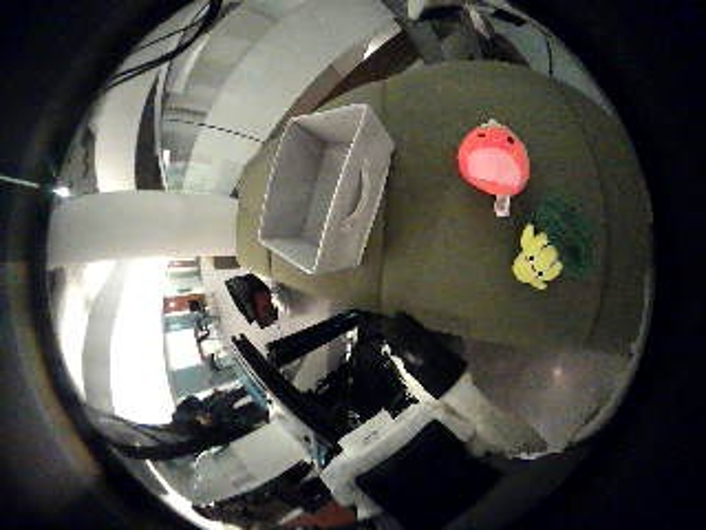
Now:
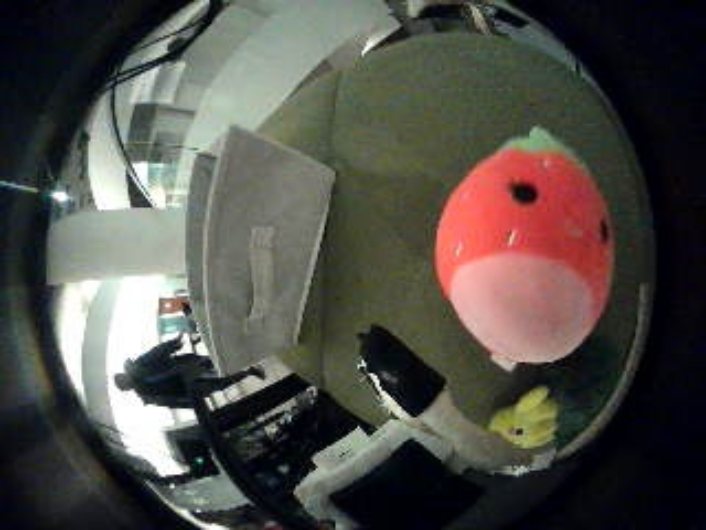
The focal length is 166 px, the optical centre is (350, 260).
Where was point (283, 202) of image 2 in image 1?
[375, 150]
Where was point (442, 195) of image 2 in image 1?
[454, 152]
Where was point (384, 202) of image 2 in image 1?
[425, 157]
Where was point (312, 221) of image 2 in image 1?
[382, 168]
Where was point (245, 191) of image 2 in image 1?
[366, 137]
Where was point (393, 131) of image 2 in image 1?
[426, 124]
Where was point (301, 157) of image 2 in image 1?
[383, 130]
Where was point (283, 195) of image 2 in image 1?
[375, 147]
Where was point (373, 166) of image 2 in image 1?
[417, 140]
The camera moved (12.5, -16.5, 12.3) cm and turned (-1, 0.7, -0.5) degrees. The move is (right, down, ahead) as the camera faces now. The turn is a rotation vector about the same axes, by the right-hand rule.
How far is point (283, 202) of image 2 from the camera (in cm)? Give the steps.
Match in image 1: (375, 150)
Lens distortion: too large to triangulate
Depth ≈ 17.3 cm
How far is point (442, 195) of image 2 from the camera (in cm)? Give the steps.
Match in image 1: (454, 152)
Lens distortion: too large to triangulate
Depth ≈ 14.5 cm
